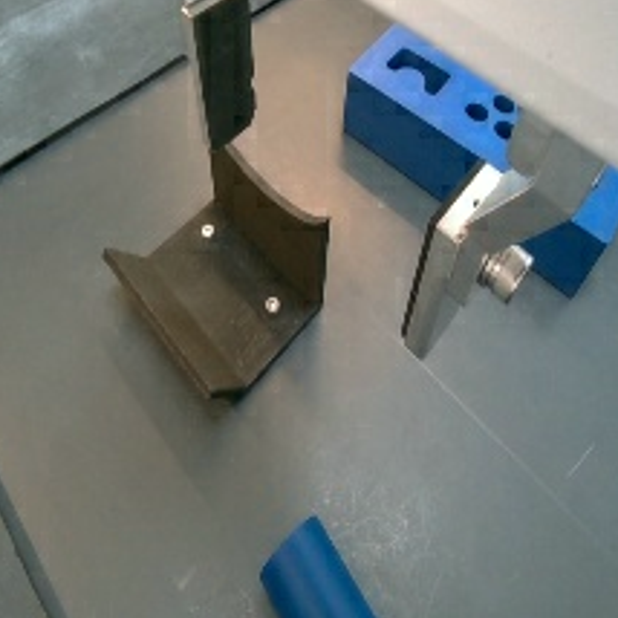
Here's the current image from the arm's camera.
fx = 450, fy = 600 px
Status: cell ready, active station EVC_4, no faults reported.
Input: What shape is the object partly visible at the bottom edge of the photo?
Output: It is a cylinder.
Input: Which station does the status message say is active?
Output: The active station is EVC_4.
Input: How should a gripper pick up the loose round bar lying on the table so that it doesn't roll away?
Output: Close the jaws evenly on both of its long sides, centred across its width.
Input: In this picture, how far from the camera is the fixture @ [223, 290]? A rough figure will do. Use a full sentence.
Output: The picture puts the fixture @ [223, 290] at a depth of 13 in.
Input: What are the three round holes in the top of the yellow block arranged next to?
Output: The block is blue; a larger curved cutout.
